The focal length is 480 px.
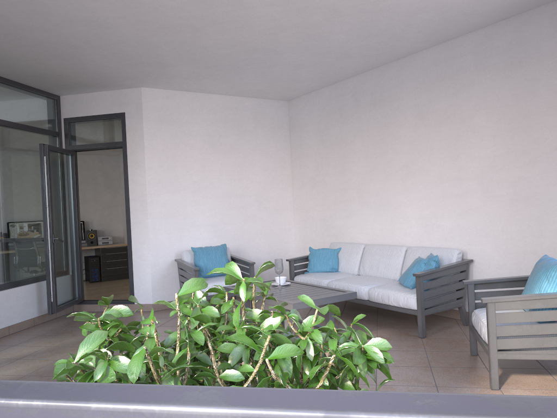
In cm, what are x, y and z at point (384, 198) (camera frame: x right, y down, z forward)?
(129, -12, 586)

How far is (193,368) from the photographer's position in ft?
3.32

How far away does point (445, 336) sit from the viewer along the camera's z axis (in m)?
4.47

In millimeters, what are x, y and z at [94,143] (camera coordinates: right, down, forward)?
(-2445, -870, 6404)

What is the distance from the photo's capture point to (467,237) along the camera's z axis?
491 centimetres

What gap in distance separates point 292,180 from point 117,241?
5.17m

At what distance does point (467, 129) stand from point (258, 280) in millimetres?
4500

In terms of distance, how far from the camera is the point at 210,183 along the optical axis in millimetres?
6729

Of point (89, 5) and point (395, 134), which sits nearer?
point (89, 5)

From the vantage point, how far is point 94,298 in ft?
26.4

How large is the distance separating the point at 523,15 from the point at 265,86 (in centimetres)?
321

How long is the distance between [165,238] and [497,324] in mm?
4297

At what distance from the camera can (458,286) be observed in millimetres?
4723

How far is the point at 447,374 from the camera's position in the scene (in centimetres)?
348

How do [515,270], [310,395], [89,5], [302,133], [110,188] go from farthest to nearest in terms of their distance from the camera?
[110,188]
[302,133]
[515,270]
[89,5]
[310,395]

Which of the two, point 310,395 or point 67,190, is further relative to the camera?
point 67,190

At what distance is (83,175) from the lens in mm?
10401

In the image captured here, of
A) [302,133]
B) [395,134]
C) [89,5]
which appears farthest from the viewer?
[302,133]

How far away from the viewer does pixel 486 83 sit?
15.3ft

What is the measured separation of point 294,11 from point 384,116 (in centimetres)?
216

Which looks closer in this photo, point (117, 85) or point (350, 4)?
point (350, 4)

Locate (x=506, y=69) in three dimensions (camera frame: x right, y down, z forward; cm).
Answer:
(212, -129, 449)

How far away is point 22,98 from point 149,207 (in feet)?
6.46
